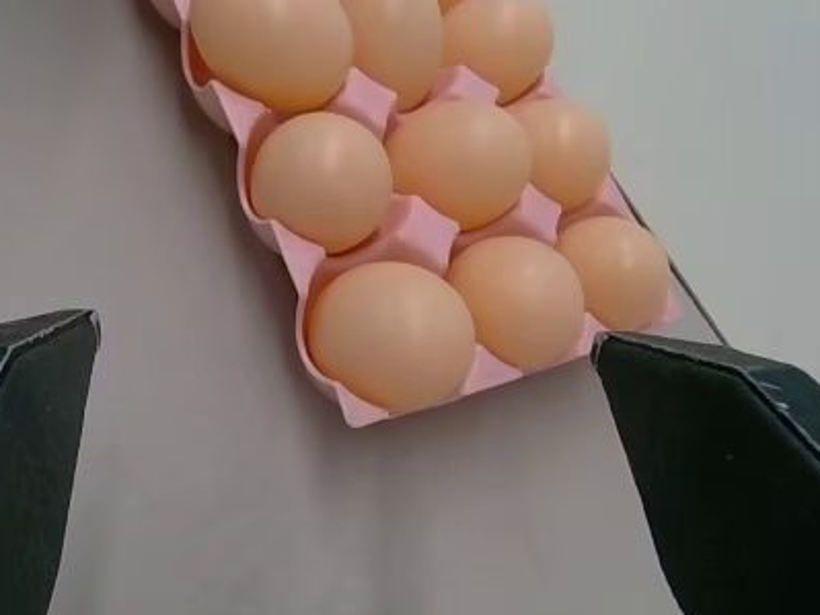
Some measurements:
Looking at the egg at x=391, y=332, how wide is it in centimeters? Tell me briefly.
For the egg at x=391, y=332, the width is 4.2 cm.
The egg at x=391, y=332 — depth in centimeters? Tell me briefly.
The camera depth at the egg at x=391, y=332 is 20.0 cm.
